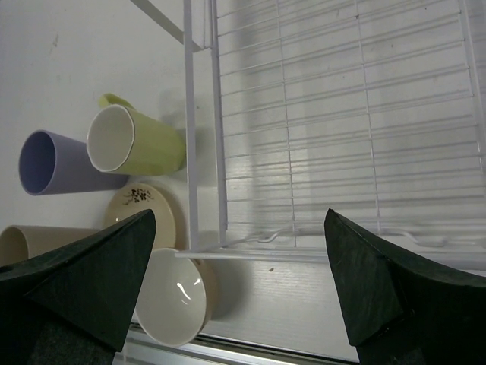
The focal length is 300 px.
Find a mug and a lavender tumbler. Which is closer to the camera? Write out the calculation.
Mug: pixel (137, 142), depth ≈ 34.1 cm
Lavender tumbler: pixel (44, 151), depth ≈ 42.5 cm
Depths: 34.1 < 42.5
Closer to the camera: mug
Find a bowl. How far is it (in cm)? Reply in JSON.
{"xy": [178, 296], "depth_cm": 42.3}
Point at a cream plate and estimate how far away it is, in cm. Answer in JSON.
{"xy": [134, 198], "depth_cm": 47.4}
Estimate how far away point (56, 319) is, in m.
0.075
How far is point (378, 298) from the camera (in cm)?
8.7
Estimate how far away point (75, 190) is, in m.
0.421
